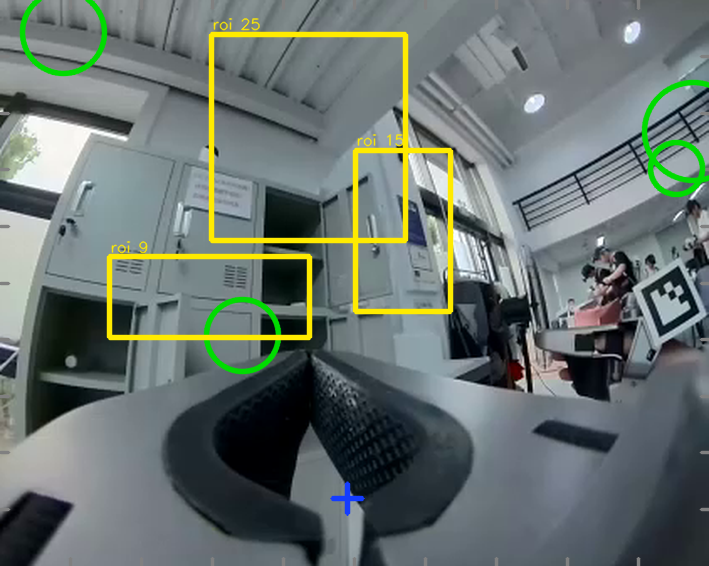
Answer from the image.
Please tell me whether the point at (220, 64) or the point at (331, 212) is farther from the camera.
the point at (220, 64)
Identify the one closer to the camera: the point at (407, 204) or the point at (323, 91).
the point at (323, 91)
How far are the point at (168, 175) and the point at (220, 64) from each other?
about 1.209 m
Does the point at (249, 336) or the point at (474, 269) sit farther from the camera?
the point at (474, 269)
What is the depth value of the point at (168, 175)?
about 0.583 m
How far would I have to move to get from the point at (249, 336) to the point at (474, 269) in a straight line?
about 3.583 m
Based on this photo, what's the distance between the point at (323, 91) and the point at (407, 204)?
about 1.240 m
